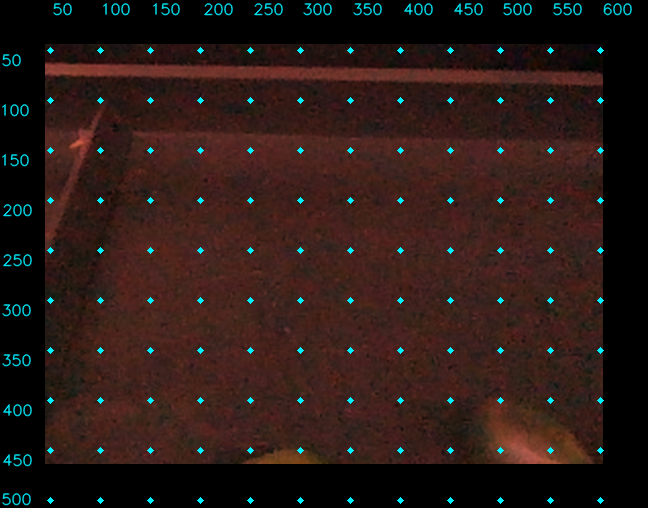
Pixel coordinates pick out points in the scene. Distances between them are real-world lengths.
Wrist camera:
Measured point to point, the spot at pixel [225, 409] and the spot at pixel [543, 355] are 9.8 inches apart.
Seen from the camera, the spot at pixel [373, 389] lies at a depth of 24.7 inches.
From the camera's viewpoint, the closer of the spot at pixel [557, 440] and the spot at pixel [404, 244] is the spot at pixel [557, 440].
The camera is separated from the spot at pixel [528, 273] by 28.9 inches.
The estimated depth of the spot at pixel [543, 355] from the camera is 26.0 inches.
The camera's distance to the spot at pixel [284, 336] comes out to 26.3 inches.
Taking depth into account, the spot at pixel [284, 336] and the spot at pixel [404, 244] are 6.3 inches apart.
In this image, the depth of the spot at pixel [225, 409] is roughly 23.9 inches.
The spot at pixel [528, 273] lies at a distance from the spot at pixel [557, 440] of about 8.7 inches.
